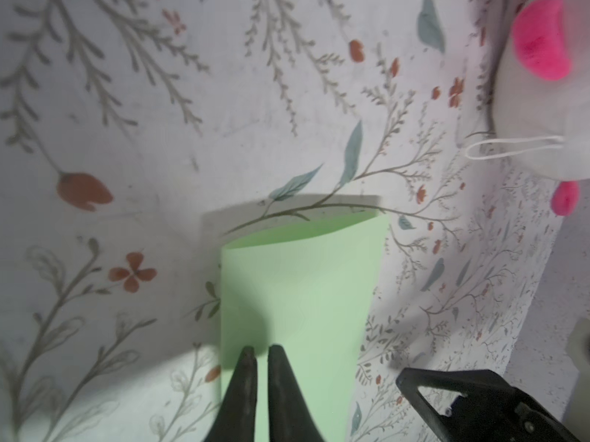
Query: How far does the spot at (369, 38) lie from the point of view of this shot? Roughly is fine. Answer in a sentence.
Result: The camera is 110 millimeters from the spot at (369, 38).
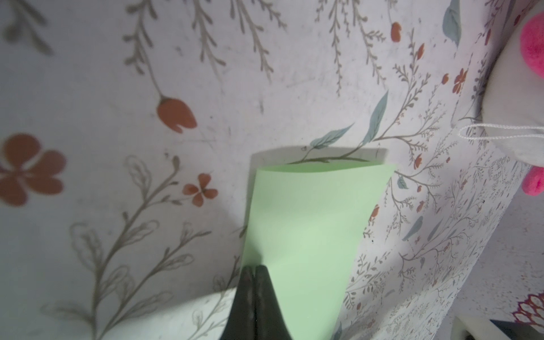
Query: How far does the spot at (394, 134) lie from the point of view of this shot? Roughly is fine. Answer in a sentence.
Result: The camera is 121 millimeters from the spot at (394, 134).
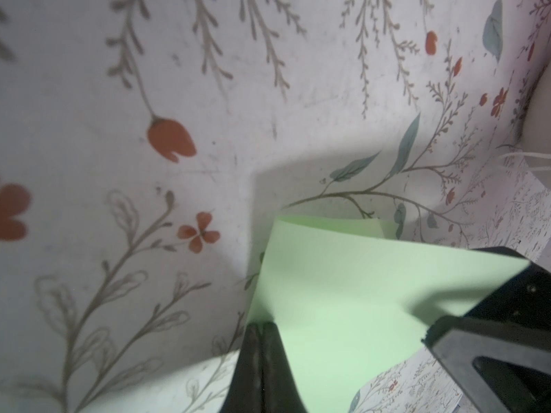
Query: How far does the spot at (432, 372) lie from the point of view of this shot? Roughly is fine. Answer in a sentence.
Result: The camera is 309 millimeters from the spot at (432, 372).
